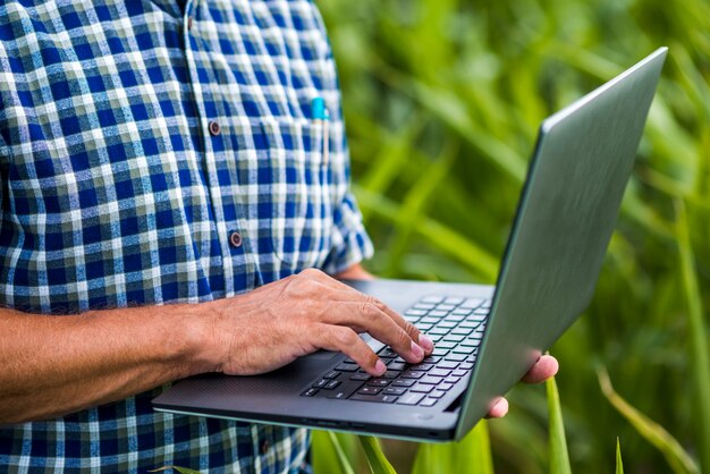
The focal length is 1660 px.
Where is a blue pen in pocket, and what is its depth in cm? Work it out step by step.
Position in the image: (322, 123)
Edges: (317, 98), (327, 164)
Span in pixels = √((327 − 317)² + (164 − 98)²) = 67 px
Real span ≈ 6.1 cm
Depth = focal length × real span ÷ span in pixels = 1660 × 6.1 ÷ 67 = 151.1 cm
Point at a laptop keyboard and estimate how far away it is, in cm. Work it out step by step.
Position in the image: (423, 375)
Edges: (303, 396), (489, 307)
Span in pixels = √((489 − 303)² + (396 − 307)²) = 206 px
Real span ≈ 15.7 cm
Depth = focal length × real span ÷ span in pixels = 1660 × 15.7 ÷ 206 = 126.5 cm
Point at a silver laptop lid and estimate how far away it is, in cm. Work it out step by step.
Position in the image: (561, 228)
Edges: (459, 436), (660, 48)
Span in pixels = √((660 − 459)² + (436 − 48)²) = 437 px
Real span ≈ 30.4 cm
Depth = focal length × real span ÷ span in pixels = 1660 × 30.4 ÷ 437 = 115.5 cm
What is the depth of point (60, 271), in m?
1.297
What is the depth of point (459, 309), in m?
1.428
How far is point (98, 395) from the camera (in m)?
1.273
